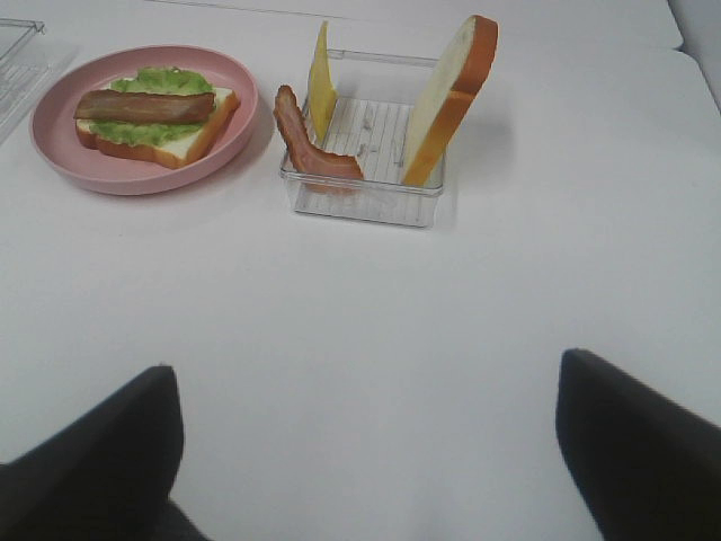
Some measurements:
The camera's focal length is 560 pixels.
Would the pink plate at (96,171) need to be nudged right or left to be horizontally centred in the image? Answer in JSON.
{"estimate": "right"}
What is the camera-frame offset (left/right, up/down, forward/back) of the bacon slice at (139,107) relative to the pink plate at (96,171)? I need it in centimeters. Positive means left and up and forward. Answer in JSON.
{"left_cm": -3.0, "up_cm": 6.2, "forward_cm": 2.1}
